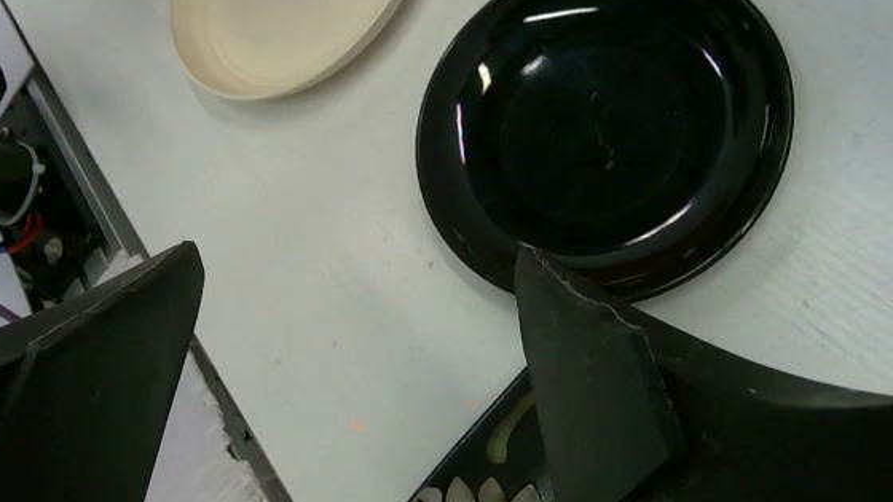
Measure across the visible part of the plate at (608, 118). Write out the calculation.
Actual size ≈ 14.7 cm
Edge pixels: (423, 107), (789, 140)
Apparent size = √((789 − 423)² + (140 − 107)²) = 367 px
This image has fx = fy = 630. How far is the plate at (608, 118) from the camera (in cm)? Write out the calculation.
Distance from the camera = focal length × actual size ÷ apparent size = 630 × 14.7 ÷ 367 = 25.2 cm
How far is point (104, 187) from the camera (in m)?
0.458
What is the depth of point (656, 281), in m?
0.227
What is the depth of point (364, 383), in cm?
30.1
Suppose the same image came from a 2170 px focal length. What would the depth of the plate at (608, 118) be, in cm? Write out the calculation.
Distance from the camera = focal length × actual size ÷ apparent size = 2170 × 14.7 ÷ 367 = 86.9 cm
